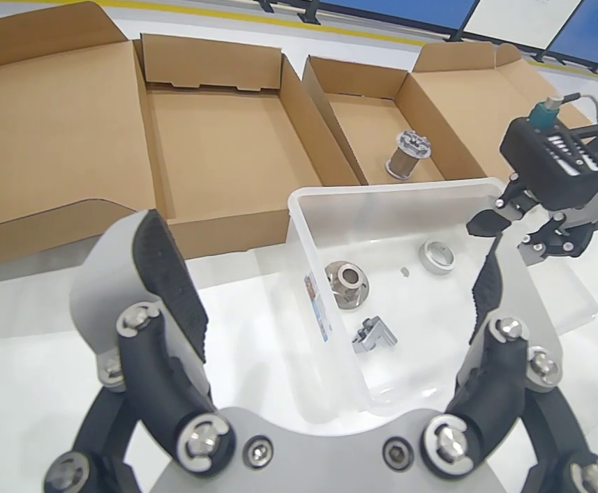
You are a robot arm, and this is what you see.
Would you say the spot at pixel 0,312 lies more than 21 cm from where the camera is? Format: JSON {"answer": true}
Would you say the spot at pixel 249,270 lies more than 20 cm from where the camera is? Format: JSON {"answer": true}
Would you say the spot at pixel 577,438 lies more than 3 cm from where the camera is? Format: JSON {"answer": true}
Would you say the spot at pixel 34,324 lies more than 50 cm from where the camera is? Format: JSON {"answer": false}
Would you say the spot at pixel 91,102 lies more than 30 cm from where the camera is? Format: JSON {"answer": true}
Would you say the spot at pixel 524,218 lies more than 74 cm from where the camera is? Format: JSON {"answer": false}
